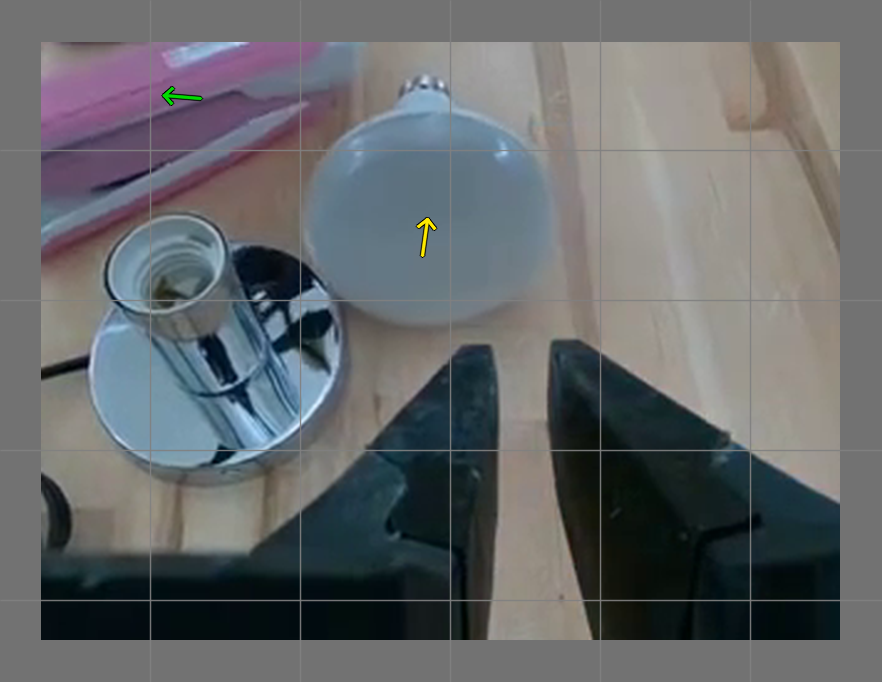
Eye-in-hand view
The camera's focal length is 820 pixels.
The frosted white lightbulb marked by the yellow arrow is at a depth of 0.299 m.
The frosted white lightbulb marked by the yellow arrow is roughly 0.092 m across.
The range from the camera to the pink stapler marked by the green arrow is 0.321 m.
